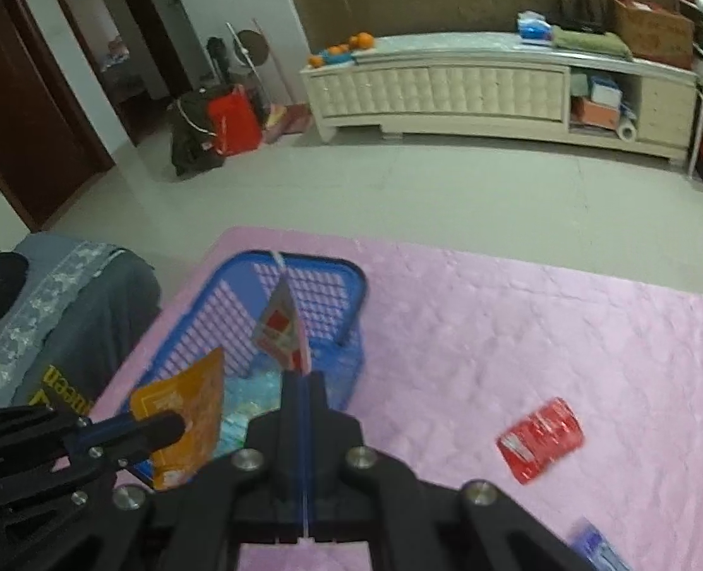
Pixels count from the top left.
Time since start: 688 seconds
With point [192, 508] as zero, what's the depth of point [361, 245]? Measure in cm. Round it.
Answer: Around 52 centimetres deeper.
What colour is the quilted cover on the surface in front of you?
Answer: Pink
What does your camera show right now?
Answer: Dark gripper parts are in front of a quilted surface holding a basket with packets in it and other packets lying loose, with a tiled floor and a low cabinet beyond.
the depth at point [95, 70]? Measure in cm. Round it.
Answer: Roughly 210 centimetres from the viewpoint.
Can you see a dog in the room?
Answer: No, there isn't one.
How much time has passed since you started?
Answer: 688 seconds have passed since the start.
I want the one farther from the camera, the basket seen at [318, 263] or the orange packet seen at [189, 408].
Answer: The basket, by depth.
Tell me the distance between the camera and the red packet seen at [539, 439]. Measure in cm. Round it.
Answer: Roughly 33 centimetres.
